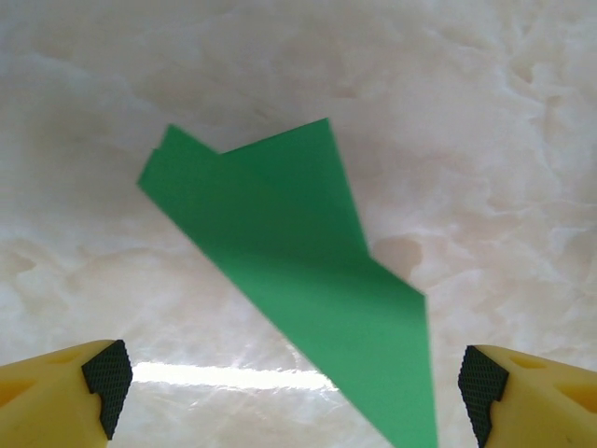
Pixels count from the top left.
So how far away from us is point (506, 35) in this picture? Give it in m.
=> Looks like 0.163 m.
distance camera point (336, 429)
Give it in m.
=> 0.174 m or so.
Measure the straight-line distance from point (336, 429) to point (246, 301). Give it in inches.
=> That's roughly 3.1 in.
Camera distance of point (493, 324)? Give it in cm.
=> The camera is 18.3 cm from point (493, 324).
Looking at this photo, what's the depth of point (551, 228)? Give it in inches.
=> About 7.2 in from the camera.
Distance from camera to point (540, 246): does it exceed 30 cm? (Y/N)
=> N
